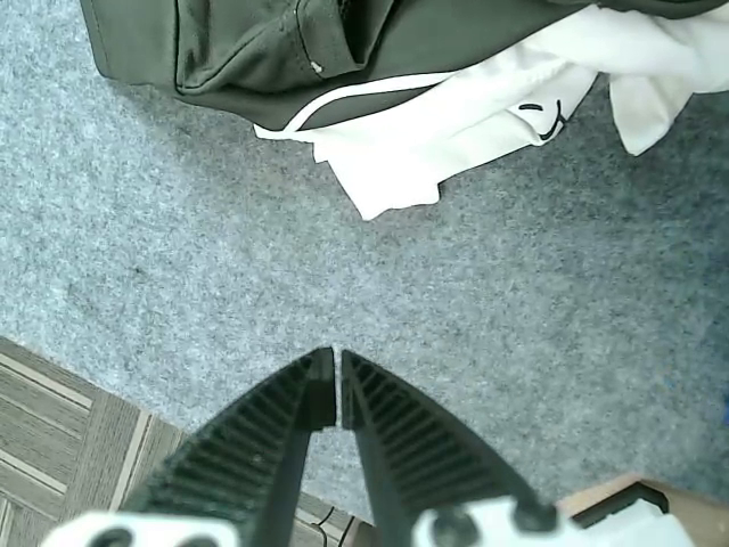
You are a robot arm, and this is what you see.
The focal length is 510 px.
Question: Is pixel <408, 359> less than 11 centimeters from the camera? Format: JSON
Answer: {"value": false}

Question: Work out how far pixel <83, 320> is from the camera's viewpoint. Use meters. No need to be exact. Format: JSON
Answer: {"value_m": 0.30}

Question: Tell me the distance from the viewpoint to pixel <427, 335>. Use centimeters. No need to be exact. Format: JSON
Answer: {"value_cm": 26}

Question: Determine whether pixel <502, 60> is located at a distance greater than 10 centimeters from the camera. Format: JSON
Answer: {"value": true}

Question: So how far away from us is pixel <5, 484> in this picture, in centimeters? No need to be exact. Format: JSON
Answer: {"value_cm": 122}

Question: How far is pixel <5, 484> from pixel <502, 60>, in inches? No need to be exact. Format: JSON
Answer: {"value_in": 59}

